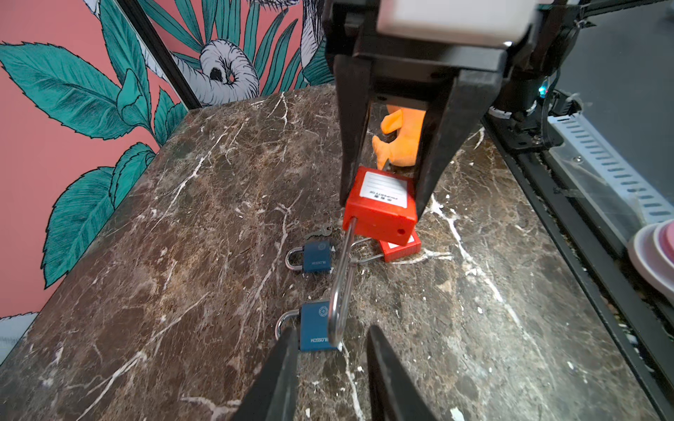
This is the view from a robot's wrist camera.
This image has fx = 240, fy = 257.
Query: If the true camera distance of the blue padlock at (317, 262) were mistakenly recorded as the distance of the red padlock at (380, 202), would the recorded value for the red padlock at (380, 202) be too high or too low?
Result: Too high
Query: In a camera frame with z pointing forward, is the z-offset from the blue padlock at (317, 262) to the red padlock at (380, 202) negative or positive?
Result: Negative
